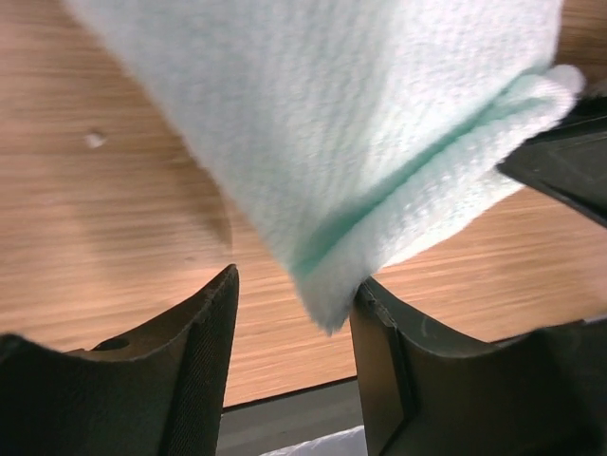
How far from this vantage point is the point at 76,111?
10.1cm

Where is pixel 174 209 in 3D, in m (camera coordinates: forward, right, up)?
(0.133, -0.046, 0.007)

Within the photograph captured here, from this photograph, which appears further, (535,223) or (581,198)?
(535,223)

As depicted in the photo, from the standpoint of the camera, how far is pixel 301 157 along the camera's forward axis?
0.384ft

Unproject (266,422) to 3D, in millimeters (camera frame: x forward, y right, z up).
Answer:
(297, -30, -154)

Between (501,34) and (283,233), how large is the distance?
0.093 m

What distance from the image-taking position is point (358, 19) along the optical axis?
0.098 m

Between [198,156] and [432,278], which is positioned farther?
[432,278]

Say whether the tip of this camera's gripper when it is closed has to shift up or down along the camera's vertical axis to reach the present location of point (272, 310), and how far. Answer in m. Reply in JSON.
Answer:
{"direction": "down", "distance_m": 0.024}

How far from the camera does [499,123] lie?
0.123 metres

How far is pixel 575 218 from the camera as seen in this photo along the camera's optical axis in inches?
8.89

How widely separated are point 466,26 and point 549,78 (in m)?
0.038

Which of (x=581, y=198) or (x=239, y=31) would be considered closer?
(x=239, y=31)

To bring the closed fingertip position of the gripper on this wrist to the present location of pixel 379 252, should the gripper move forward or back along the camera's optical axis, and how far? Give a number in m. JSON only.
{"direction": "back", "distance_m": 0.021}

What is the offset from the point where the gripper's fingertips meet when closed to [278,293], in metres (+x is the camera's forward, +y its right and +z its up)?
(0.037, -0.010, -0.013)

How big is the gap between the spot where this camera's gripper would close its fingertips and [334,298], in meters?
0.021

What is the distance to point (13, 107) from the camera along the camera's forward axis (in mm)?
95

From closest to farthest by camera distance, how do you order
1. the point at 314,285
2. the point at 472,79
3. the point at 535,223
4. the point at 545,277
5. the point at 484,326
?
the point at 472,79 → the point at 314,285 → the point at 535,223 → the point at 545,277 → the point at 484,326

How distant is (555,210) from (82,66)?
23.6cm

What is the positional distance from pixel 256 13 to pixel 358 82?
34mm

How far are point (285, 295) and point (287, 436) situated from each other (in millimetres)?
209

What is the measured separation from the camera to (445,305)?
25.5 cm

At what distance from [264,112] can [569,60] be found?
4.75 inches

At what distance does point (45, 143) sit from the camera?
10.4 centimetres

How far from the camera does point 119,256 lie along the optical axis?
14.0 cm

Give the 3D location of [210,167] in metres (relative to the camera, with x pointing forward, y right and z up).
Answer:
(0.118, -0.030, 0.020)

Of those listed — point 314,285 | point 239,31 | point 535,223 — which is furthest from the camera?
point 535,223
